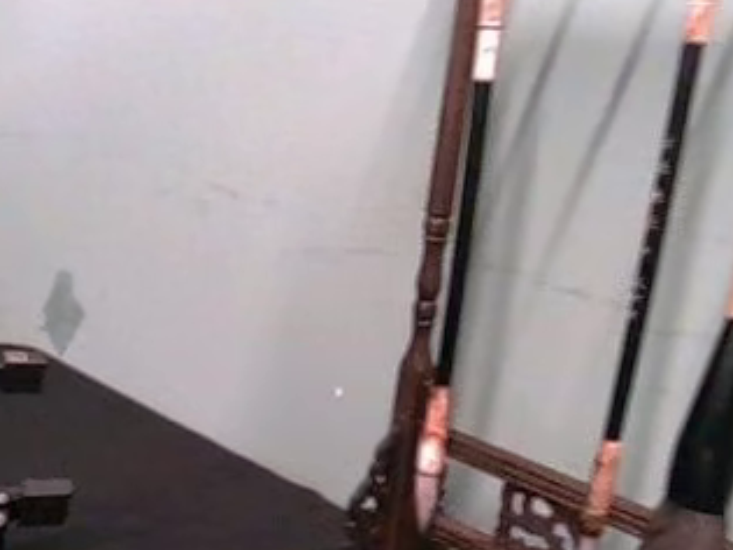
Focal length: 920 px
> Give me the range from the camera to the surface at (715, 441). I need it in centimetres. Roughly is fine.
33
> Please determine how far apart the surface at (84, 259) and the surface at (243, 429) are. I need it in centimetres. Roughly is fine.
22
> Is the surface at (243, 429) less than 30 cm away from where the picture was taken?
no
